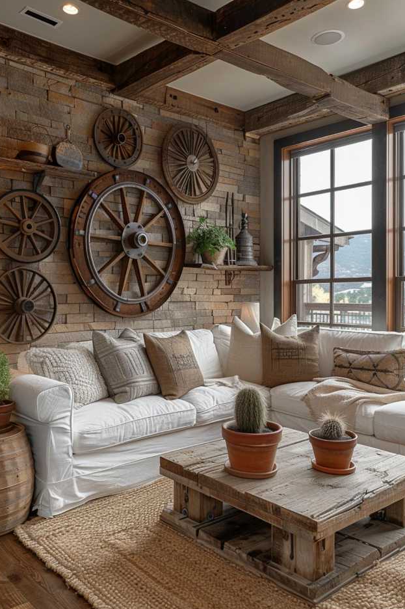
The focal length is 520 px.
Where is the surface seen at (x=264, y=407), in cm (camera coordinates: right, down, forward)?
(26, 43, 216)

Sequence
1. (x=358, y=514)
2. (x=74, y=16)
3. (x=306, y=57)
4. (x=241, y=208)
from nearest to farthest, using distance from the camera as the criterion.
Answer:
1. (x=358, y=514)
2. (x=74, y=16)
3. (x=306, y=57)
4. (x=241, y=208)

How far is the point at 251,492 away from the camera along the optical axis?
1992 millimetres

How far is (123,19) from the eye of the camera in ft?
8.88

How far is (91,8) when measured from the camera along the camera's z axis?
3059 millimetres

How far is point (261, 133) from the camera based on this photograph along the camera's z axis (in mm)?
5002

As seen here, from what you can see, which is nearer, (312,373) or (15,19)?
(15,19)

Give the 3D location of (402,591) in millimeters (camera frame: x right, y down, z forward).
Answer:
(745, 1066, 1914)

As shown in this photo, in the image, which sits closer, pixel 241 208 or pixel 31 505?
pixel 31 505

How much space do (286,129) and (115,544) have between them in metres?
3.92

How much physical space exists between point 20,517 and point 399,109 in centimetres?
385

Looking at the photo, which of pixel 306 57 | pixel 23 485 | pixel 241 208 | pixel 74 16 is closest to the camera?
pixel 23 485

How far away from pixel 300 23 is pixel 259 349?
2.20 metres

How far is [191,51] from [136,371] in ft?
6.57

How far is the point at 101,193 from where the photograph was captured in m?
3.87

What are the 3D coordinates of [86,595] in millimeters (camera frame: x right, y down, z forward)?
(-429, 1077, 1915)

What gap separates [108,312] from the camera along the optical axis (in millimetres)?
3916

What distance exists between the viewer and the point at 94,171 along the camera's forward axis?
3884 mm

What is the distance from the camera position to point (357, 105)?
385cm

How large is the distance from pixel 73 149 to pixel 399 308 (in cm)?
276

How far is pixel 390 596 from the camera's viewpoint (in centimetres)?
189

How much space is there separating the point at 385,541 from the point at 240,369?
76.4 inches

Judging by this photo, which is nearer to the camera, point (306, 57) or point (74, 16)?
point (74, 16)
